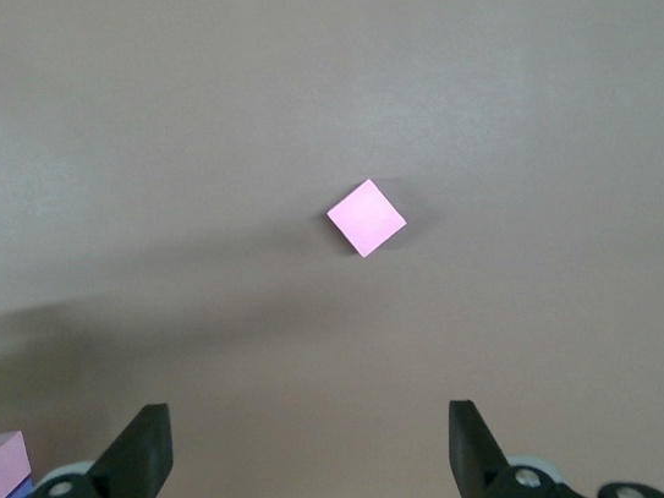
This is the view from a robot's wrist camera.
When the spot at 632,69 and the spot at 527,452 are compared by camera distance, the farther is the spot at 527,452.
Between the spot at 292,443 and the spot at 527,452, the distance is 11.9 inches.
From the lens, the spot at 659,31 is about 20.3 inches away.
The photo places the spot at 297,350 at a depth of 23.3 inches.
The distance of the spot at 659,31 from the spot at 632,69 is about 1.9 inches.
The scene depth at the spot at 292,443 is 24.1 inches.
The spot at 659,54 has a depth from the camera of 20.5 inches.
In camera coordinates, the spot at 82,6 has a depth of 21.0 inches.
